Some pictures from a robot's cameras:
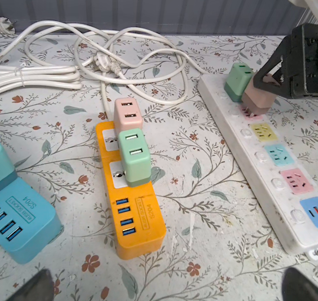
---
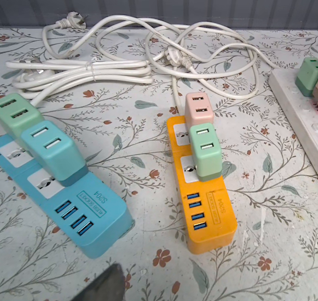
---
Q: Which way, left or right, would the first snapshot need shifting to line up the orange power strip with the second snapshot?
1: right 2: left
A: 1: right
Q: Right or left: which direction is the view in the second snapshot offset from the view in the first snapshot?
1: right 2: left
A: 2: left
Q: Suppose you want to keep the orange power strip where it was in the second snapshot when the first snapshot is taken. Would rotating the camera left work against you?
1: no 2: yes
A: 1: no
